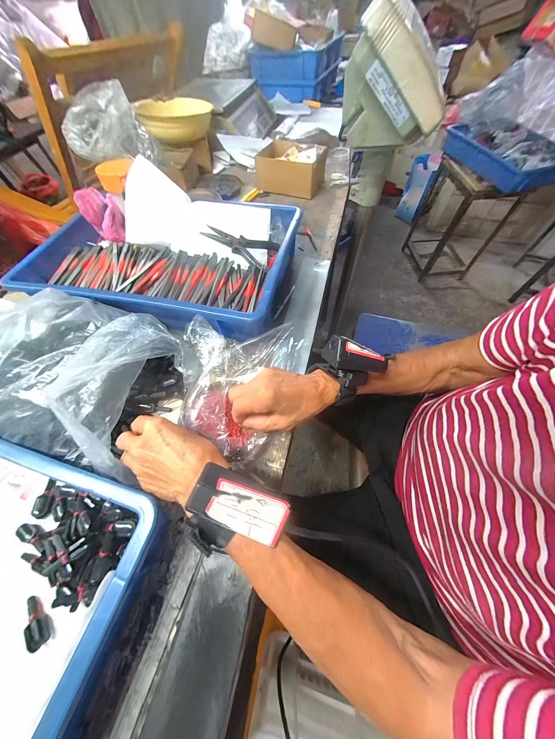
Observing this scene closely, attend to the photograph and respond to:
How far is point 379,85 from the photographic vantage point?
32.3 centimetres

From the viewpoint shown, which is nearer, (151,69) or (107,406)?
(107,406)

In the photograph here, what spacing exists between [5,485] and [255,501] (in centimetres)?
33.4

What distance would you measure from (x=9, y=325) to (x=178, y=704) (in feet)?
1.221

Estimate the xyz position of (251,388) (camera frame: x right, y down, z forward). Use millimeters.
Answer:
(-28, 21, 259)

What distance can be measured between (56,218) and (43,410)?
109.1 cm

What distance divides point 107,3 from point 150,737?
1.621m

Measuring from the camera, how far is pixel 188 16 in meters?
0.785

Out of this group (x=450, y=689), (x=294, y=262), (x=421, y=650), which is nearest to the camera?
(x=450, y=689)

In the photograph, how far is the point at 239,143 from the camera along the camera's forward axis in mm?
685

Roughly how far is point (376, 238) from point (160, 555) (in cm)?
180.4

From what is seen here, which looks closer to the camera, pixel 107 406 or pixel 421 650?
pixel 421 650

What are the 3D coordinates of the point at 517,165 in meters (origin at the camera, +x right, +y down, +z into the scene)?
(0.847, -0.723, 0.840)

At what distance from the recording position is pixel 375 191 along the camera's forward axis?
50.3cm

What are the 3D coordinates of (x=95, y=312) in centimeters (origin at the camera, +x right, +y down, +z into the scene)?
(-22.6, -7.1, 29.6)

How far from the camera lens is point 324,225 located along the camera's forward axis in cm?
52.4

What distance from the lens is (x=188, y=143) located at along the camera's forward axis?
617mm

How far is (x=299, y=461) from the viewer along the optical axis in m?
0.893

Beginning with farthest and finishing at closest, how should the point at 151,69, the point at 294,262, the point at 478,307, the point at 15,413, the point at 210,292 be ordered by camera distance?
the point at 478,307 → the point at 151,69 → the point at 294,262 → the point at 210,292 → the point at 15,413

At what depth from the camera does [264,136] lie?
0.774 metres

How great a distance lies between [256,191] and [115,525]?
0.714 m

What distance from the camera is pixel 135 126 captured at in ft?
1.663

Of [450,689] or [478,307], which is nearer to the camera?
[450,689]
